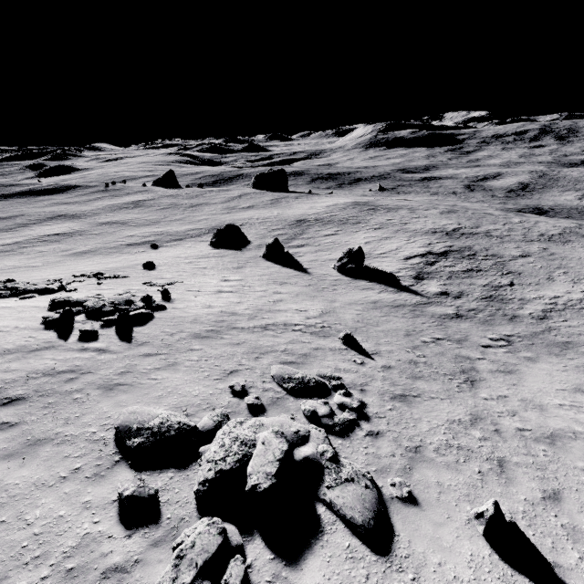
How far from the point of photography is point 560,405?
10.5m

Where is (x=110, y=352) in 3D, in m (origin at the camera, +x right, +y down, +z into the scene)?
(-6.69, 2.24, 10.78)

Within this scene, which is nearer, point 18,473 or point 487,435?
point 18,473

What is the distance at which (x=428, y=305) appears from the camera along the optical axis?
19.4 meters

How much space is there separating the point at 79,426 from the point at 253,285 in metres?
15.1

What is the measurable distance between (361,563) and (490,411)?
24.1 ft

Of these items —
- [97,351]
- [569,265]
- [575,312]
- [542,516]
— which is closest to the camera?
[542,516]

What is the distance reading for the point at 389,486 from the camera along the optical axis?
21.9ft

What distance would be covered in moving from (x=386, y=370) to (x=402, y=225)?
33.3m

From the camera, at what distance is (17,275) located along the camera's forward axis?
29141 millimetres

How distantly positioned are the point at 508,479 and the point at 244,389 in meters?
7.44

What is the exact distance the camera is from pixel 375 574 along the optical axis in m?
4.94

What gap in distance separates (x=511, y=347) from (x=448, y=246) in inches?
766

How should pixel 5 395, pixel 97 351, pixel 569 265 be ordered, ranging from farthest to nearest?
pixel 569 265 → pixel 97 351 → pixel 5 395

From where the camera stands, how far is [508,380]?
12.0 m

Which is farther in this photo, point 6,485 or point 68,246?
point 68,246

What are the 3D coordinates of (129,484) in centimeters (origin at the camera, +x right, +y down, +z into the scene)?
(-333, 392, 596)

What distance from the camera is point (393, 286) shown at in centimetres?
2262

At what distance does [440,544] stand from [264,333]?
32.0 feet

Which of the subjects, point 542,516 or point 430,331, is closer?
point 542,516

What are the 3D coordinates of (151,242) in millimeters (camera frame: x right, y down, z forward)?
(-20986, -7451, 43750)

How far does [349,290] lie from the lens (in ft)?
70.8

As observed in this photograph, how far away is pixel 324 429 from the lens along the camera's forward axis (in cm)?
822
